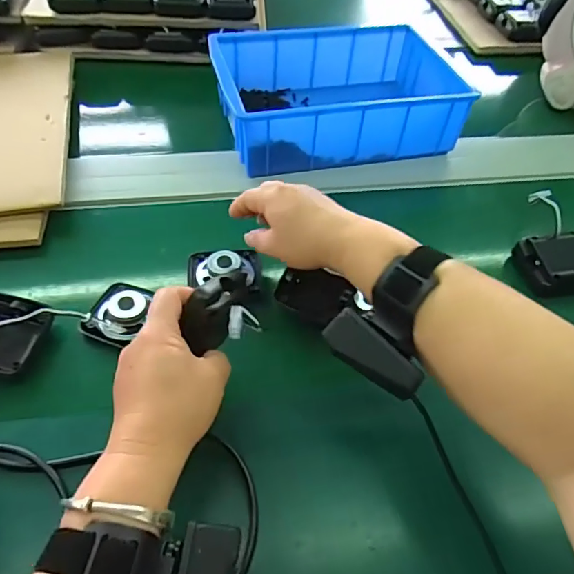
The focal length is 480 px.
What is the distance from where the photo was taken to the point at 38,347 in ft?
1.378

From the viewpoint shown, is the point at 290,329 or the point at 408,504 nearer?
the point at 408,504

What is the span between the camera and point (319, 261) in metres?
0.366

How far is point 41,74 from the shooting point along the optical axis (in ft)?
2.189

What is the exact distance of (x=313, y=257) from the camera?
368mm

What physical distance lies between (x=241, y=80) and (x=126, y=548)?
60.0cm

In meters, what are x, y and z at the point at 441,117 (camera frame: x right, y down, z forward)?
(0.186, -0.205, 0.583)

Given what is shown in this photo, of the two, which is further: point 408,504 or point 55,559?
point 408,504

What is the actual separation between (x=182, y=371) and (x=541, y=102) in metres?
0.740

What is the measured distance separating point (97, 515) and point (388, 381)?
0.185m

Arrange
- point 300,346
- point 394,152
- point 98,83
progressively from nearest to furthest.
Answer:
1. point 300,346
2. point 394,152
3. point 98,83

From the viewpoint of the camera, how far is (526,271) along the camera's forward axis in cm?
50.1

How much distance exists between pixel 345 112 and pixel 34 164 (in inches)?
14.04

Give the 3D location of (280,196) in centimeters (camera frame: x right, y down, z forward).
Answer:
(-0.5, -7.3, 38.7)

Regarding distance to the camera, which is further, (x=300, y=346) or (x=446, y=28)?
(x=446, y=28)

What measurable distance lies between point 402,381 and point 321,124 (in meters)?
0.343

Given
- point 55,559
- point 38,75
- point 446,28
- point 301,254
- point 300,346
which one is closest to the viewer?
point 55,559

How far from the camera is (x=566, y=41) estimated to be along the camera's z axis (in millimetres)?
674

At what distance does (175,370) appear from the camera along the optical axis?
293mm

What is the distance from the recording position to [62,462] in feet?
1.167

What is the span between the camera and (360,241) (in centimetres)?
34.3

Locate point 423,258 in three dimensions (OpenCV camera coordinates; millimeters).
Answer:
(90, -19, 318)

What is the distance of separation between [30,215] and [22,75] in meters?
0.299
